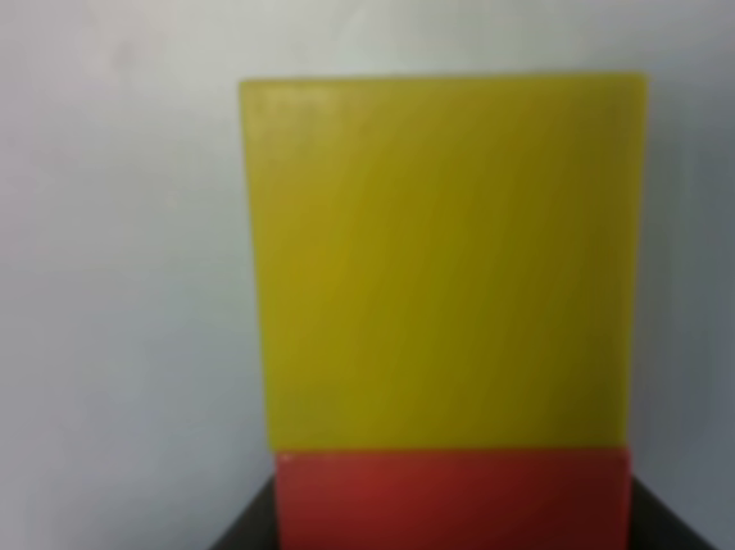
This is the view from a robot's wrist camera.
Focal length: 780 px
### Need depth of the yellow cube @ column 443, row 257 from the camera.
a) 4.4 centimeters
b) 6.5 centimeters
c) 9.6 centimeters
c

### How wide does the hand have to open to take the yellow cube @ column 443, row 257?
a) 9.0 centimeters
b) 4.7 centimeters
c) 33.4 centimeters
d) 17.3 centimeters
b

